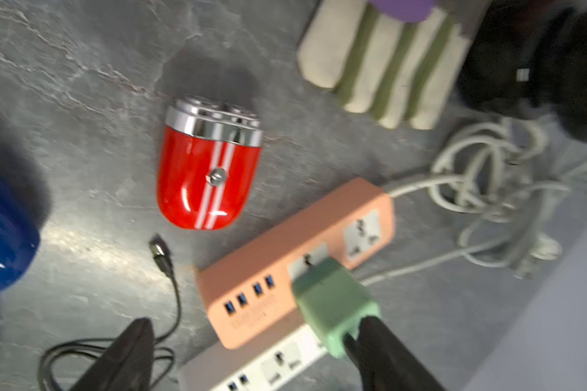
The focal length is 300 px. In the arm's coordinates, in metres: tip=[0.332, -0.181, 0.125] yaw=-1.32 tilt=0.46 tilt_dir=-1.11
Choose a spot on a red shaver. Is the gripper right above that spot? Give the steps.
Red shaver: pixel (208, 175)
Going straight down, the gripper lands at: (189, 219)
Gap right in the image ≈ 0.011 m
Gap up in the image ≈ 0.023 m
Image right, in the arm's axes = (cos(yaw), sin(yaw)) = (cos(-1.32), sin(-1.32)) = (0.248, -0.969)
Image up, in the arm's axes = (-sin(yaw), cos(yaw)) = (0.969, 0.248)
Move = gap right * image right + gap up * image up = 0.011 * (0.248, -0.969) + 0.023 * (0.969, 0.248) = (0.025, -0.005) m
Goal = tip + move = (0.332, -0.181) + (0.025, -0.005) = (0.357, -0.186) m
Distance to move = sqrt(0.025^2 + (-0.005)^2) = 0.025 m
Lined up (within 0.02 m)? 0.025 >= 0.02, so no
